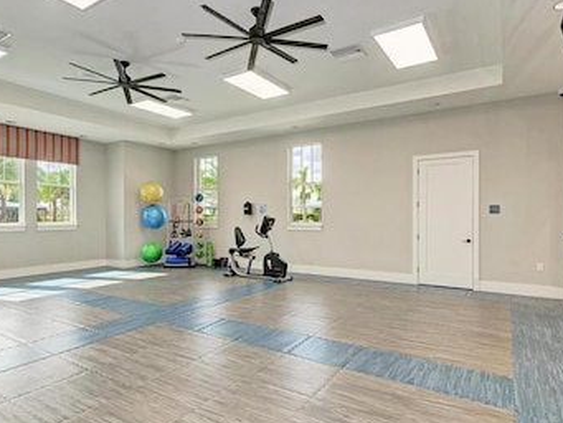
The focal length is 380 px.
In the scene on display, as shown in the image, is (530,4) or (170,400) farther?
(530,4)

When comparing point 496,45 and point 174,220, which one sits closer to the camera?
point 496,45

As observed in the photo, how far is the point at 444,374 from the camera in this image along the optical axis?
10.5 feet

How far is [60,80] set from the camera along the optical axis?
5.91 metres

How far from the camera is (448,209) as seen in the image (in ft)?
22.8

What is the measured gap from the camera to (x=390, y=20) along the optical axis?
170 inches

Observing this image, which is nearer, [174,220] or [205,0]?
[205,0]

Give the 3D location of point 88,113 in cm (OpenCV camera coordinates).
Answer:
(-387, -196, 730)

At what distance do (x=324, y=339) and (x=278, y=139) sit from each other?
5.66 m

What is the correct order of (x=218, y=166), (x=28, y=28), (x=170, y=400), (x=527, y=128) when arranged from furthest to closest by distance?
(x=218, y=166)
(x=527, y=128)
(x=28, y=28)
(x=170, y=400)

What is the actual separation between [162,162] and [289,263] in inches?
181

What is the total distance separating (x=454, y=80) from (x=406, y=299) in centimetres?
348

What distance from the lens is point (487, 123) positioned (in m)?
6.62

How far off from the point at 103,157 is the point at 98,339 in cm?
680

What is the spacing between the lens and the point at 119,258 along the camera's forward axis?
30.6ft

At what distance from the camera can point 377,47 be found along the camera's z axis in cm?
495

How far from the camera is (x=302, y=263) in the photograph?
849 cm

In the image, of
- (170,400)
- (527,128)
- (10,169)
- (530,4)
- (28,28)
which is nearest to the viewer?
(170,400)

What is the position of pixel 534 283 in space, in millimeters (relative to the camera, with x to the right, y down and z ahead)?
(4041, 1152, 6237)

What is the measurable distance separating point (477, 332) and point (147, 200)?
784cm

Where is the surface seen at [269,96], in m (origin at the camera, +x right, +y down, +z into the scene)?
(-0.24, -2.11, 6.88)

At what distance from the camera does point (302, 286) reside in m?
6.96

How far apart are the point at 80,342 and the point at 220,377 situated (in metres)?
1.76
